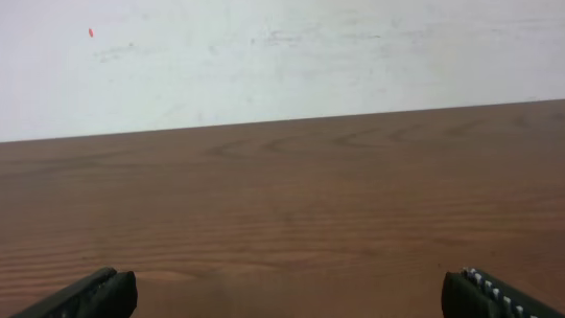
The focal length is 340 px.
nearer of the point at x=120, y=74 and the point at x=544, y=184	point at x=544, y=184
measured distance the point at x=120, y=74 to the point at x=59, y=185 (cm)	20.1
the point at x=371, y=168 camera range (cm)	47.1
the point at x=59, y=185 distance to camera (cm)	46.0
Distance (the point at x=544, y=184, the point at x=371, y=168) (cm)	21.9
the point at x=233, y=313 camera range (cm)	27.8
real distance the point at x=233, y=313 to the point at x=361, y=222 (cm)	17.0
